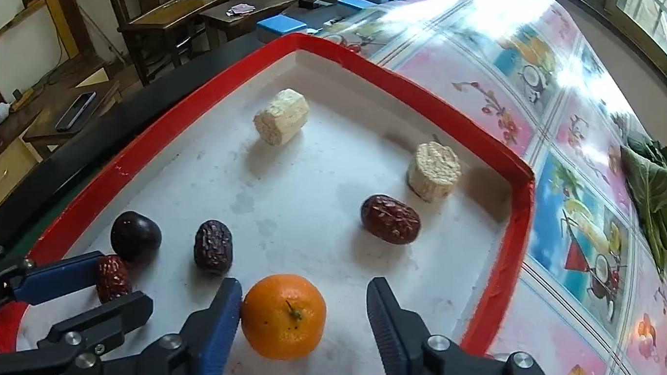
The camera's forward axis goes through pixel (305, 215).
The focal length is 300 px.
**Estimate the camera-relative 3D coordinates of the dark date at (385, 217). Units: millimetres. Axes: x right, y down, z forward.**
[40, 4, 141]

